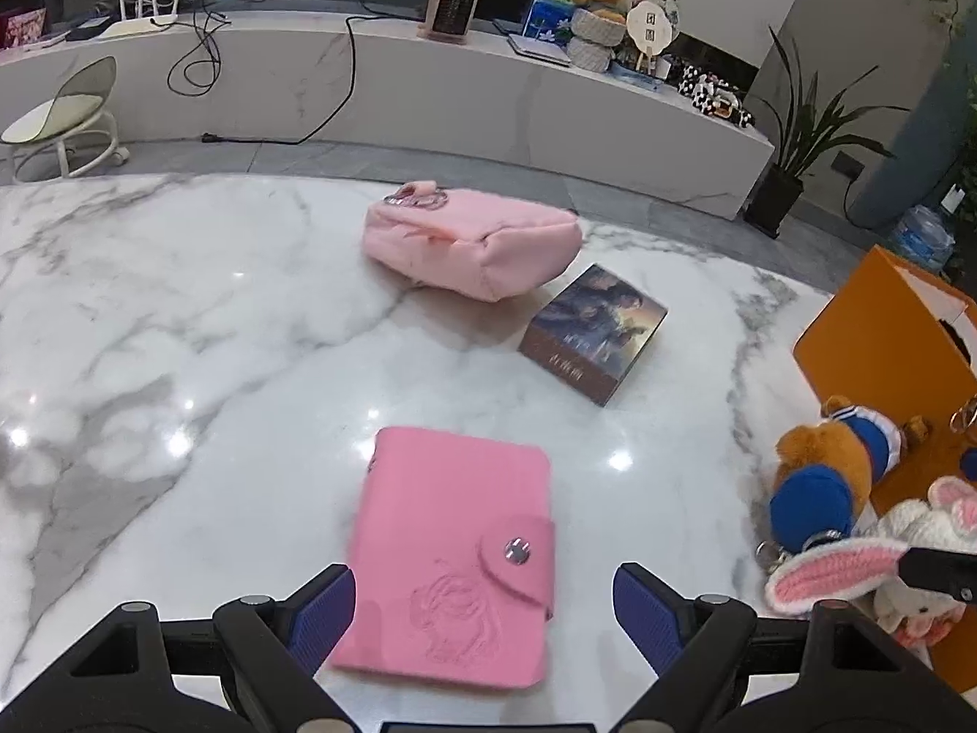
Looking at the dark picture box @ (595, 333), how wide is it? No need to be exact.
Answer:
6 centimeters
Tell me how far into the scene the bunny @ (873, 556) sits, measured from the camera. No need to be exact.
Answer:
20 centimeters
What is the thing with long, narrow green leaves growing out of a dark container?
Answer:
It is a potted plant.
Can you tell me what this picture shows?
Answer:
A black gripper reaches over a glossy marble-patterned table holding several small items, with plush toys beside an orange container on the right and a cluttered ledge in the background.
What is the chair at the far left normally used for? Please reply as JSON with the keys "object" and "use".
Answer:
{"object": "chair", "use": "sitting on"}
